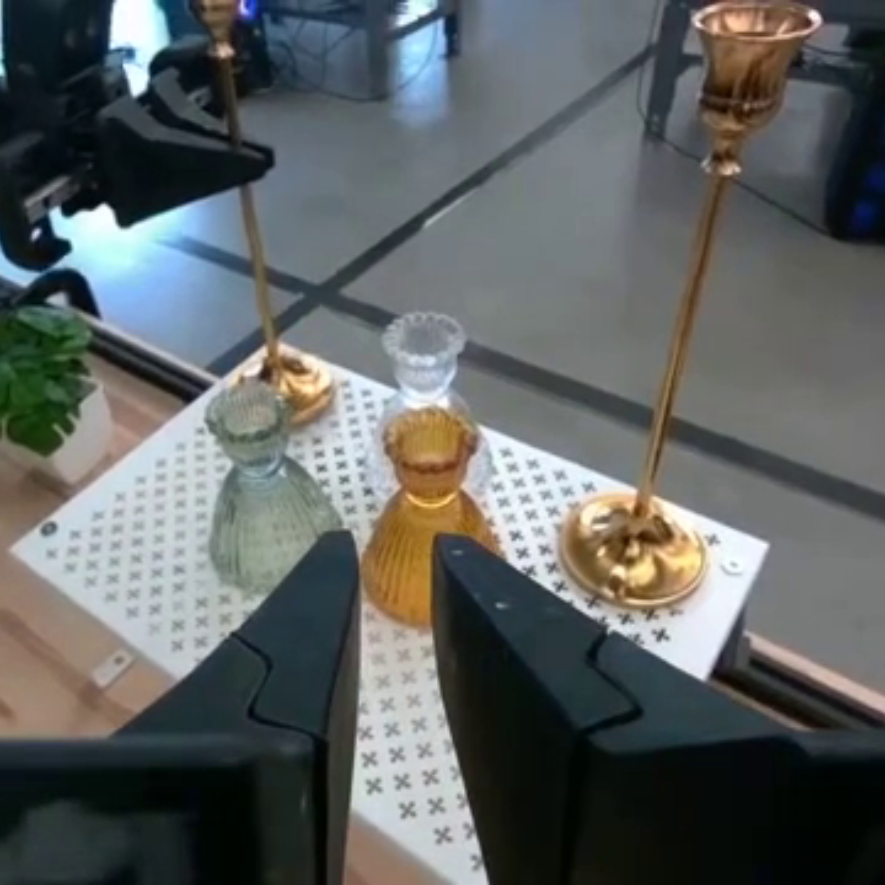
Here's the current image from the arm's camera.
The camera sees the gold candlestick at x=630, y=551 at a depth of fifteen inches.
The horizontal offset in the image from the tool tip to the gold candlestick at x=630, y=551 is five inches right.
